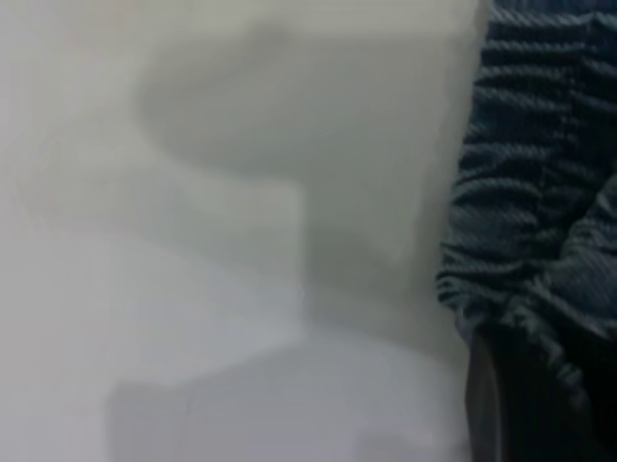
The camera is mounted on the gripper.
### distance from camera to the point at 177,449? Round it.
6 inches

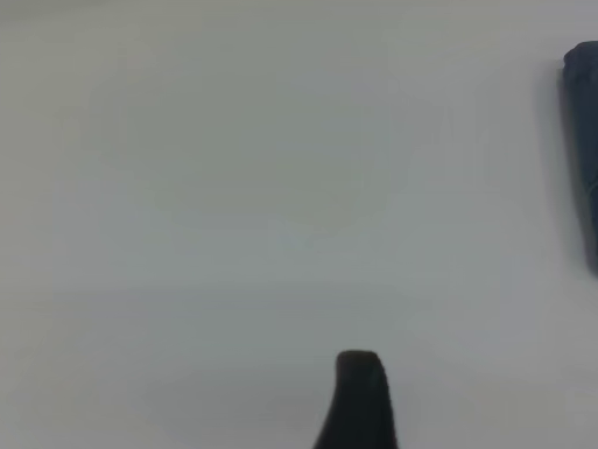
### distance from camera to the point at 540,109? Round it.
24 inches

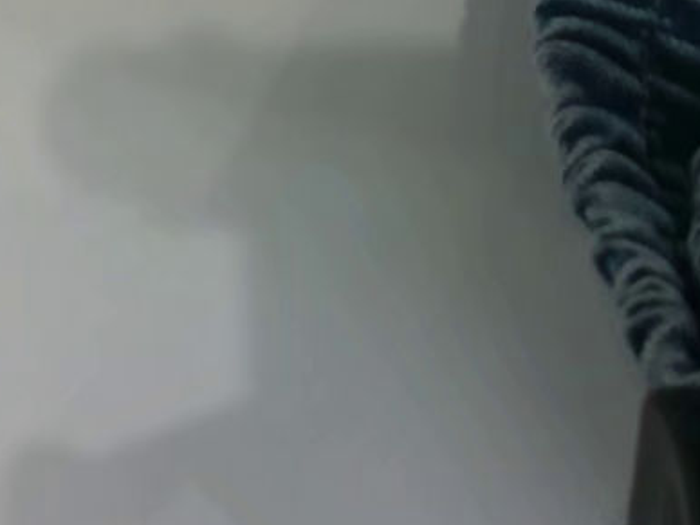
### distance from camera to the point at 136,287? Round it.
8 inches

